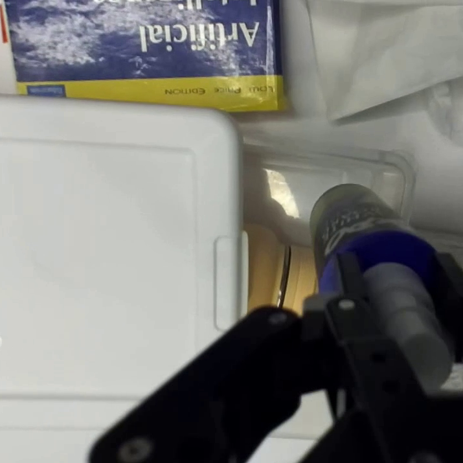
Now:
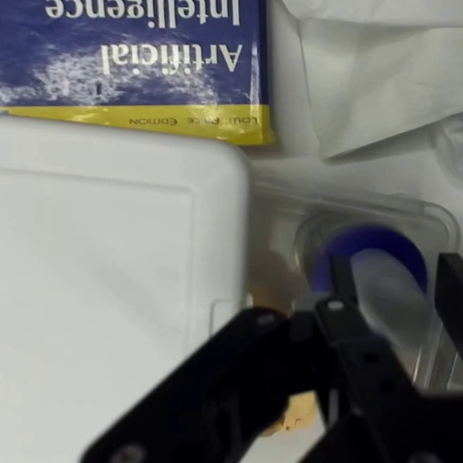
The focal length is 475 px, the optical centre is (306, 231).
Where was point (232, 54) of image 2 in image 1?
[251, 31]
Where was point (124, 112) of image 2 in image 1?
[161, 84]
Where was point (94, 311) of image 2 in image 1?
[149, 248]
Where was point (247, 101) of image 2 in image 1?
[263, 72]
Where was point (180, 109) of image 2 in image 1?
[207, 80]
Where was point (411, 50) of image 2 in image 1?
[404, 25]
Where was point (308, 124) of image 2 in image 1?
[316, 89]
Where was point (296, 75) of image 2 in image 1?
[305, 46]
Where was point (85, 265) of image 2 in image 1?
[141, 212]
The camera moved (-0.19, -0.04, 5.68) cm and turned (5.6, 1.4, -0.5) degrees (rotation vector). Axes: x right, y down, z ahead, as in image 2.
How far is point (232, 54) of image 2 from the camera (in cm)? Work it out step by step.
In image 1: (251, 31)
Lens distortion: small
Without the rotation = (251, 31) rotated by (-5.6, -1.4, 0.5) degrees = (243, 83)
Shift in y = 83 - 54 = 29 px
Pixels from centre = 83 - 231 = -148 px
Depth = (focal length × move down - pixels from centre × move ahead) / shift = (475 × (-0.04) - (-148) × 5.68) / 29 = (-19 - (-840.64)) / 29 = 821.64 / 29 = 28.3 cm
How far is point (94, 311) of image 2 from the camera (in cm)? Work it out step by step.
In image 1: (149, 248)
Lens distortion: small
Without the rotation = (149, 248) rotated by (-5.6, -1.4, 0.5) degrees = (134, 294)
Shift in x = 134 - 94 = 40 px
Pixels from centre = 134 - 306 = -172 px
Depth = (focal length × move right - pixels from centre × move ahead) / shift = (475 × (-0.19) - (-172) × 5.68) / 40 = (-90.25 - (-976.96)) / 40 = 886.71 / 40 = 22.2 cm
